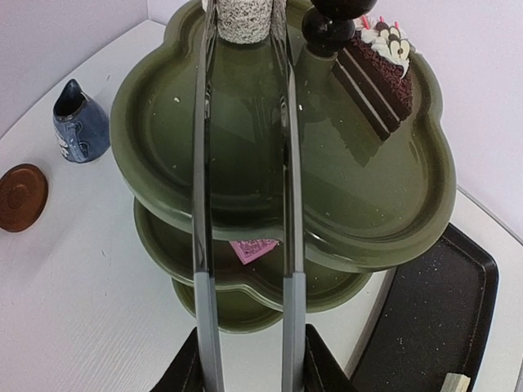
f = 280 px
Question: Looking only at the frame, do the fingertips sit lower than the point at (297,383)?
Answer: No.

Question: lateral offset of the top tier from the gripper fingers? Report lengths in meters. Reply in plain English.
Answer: Approximately 0.071 metres to the right.

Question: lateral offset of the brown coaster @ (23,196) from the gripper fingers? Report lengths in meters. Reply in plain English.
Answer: Approximately 0.342 metres to the left.

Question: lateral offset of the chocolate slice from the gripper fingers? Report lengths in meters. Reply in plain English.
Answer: Approximately 0.065 metres to the right.

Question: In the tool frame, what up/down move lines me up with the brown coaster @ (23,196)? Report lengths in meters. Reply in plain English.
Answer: It's 0.053 metres down in the gripper's frame.

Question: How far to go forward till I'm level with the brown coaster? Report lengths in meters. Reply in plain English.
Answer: Around 0.229 metres forward.

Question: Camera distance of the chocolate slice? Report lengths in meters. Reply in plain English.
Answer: Around 0.124 metres.

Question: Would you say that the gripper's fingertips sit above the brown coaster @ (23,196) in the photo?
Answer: No.

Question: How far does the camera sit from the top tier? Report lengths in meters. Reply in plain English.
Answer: Depth: 0.132 metres.

